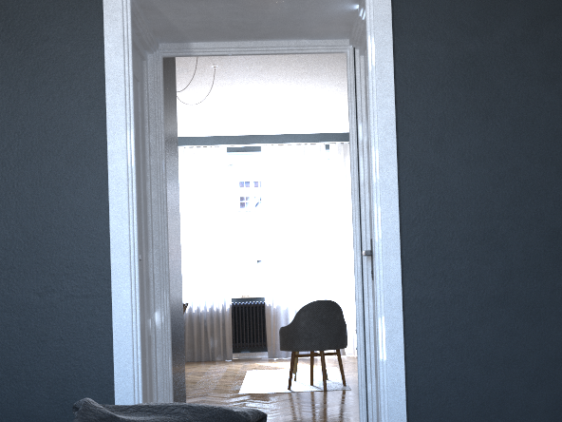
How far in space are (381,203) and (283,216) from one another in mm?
7522

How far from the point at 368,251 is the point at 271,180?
6.97 m

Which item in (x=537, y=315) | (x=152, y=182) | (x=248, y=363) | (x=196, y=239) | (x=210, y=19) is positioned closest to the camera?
(x=537, y=315)

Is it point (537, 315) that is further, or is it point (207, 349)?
point (207, 349)

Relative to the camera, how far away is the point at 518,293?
11.3 feet

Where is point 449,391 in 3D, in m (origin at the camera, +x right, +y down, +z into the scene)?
(0.69, 0.74, 3.40)

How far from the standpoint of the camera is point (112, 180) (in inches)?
136

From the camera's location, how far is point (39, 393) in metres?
3.40

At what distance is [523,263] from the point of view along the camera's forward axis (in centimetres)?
345

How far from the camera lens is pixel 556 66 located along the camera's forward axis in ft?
11.5

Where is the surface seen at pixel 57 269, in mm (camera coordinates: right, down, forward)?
(-904, 238, 3445)

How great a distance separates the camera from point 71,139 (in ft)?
11.5

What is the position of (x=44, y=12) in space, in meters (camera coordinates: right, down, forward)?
(-0.96, -0.80, 3.54)

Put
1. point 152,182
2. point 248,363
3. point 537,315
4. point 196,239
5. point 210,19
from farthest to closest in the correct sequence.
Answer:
point 196,239 → point 248,363 → point 152,182 → point 210,19 → point 537,315

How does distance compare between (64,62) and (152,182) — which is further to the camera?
(152,182)

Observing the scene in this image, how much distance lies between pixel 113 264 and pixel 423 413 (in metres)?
1.40

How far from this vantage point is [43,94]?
11.5 ft

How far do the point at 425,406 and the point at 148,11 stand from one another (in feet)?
7.10

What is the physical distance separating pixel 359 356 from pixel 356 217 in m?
0.73

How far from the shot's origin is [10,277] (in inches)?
136

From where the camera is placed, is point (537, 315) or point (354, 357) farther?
point (354, 357)

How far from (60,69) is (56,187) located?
0.48 m

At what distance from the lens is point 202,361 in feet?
35.4
